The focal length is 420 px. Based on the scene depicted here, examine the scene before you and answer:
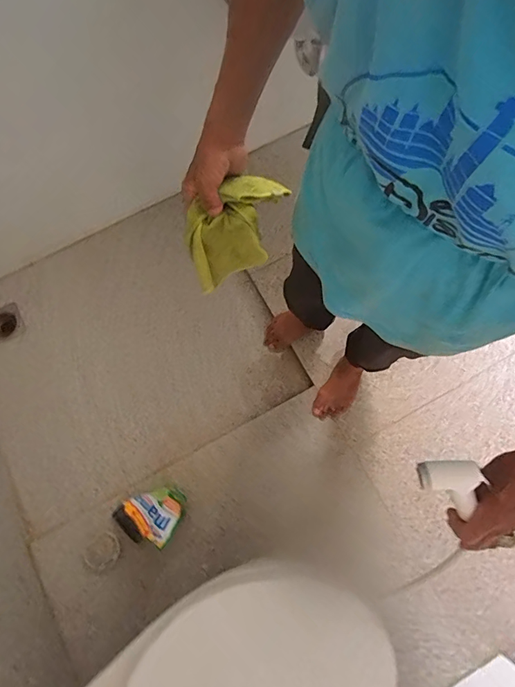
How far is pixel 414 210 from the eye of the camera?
33.4cm

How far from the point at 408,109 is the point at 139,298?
120.1cm

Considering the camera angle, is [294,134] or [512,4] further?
[294,134]

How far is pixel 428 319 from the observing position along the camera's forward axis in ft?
1.58

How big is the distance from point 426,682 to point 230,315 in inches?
42.37

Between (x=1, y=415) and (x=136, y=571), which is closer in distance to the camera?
(x=136, y=571)

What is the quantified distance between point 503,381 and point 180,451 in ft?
3.11

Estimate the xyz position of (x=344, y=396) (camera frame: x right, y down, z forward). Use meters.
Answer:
(0.244, 0.148, 1.182)

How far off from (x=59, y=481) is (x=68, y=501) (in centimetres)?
6.1

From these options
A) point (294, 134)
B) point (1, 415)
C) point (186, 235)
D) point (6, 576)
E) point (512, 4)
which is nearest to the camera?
point (512, 4)

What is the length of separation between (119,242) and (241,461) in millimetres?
809

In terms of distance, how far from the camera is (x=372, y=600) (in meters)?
1.08

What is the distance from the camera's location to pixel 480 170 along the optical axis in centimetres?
22.7

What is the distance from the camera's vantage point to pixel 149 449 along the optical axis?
1.21 metres

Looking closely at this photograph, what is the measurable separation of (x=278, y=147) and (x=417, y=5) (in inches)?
54.26

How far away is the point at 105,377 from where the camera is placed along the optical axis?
4.252ft

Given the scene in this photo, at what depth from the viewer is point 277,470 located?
1.18 meters

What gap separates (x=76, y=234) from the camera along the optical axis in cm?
136.0

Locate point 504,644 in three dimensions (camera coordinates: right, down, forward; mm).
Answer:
(621, 754, 1071)

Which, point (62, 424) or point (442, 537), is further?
point (62, 424)

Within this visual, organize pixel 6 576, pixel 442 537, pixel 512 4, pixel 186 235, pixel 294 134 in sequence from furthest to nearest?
1. pixel 294 134
2. pixel 442 537
3. pixel 6 576
4. pixel 186 235
5. pixel 512 4

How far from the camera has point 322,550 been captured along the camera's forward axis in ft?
3.65

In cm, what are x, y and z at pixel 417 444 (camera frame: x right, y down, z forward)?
(45.0, 28.5, 118.9)
